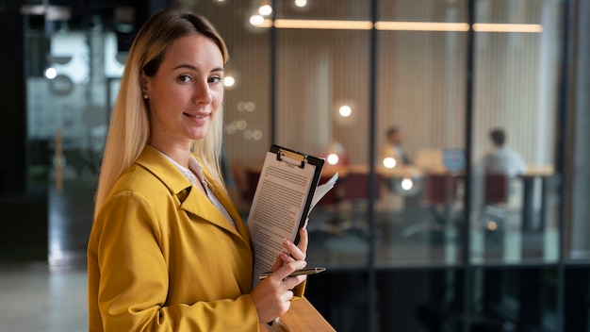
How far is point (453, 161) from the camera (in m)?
7.24
